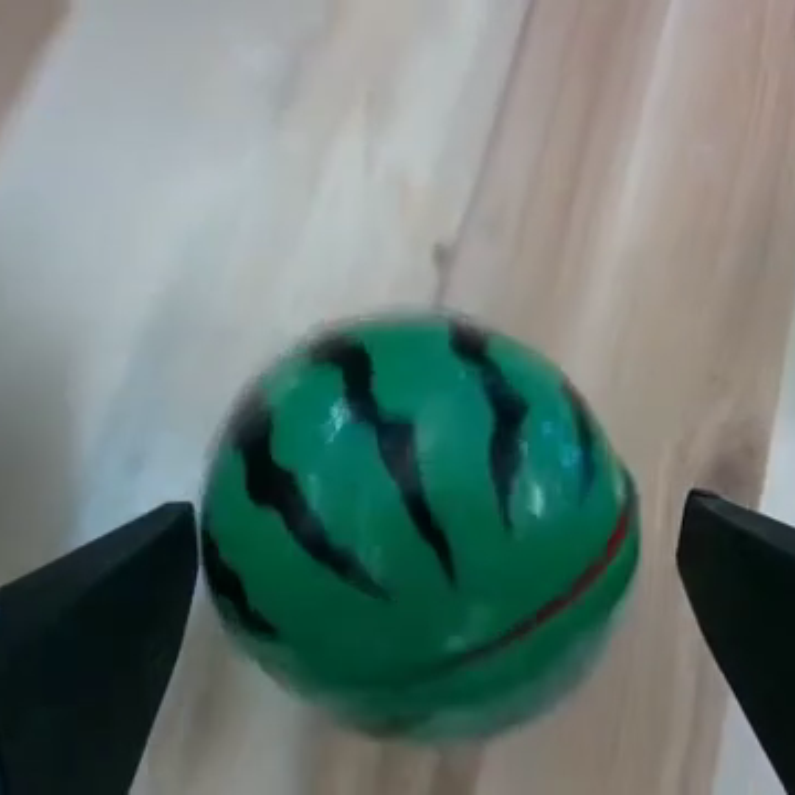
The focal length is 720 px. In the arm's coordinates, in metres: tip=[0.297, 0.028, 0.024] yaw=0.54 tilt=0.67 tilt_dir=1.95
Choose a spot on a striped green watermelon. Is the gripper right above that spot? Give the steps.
Striped green watermelon: at (420, 506)
Going straight down, the gripper lands at: (432, 530)
Offset right in the picture ~ -0.008 m
Offset up in the picture ~ -0.001 m
Picture right, in the arm's axes = (cos(yaw), sin(yaw)) = (cos(0.54), sin(0.54)) = (0.858, 0.514)
Picture up, in the arm's axes = (-sin(yaw), cos(yaw)) = (-0.514, 0.858)
Move = offset right * picture right + offset up * picture up = -0.008 * (0.858, 0.514) + (-0.001) * (-0.514, 0.858) = (-0.006, -0.005) m
New position = tip + move = (0.297, 0.028) + (-0.006, -0.005) = (0.291, 0.023) m
Length of the move = sqrt((-0.006)**2 + (-0.005)**2) = 0.008 m
Lined up (within 0.02 m)? 0.008 < 0.02, so yes
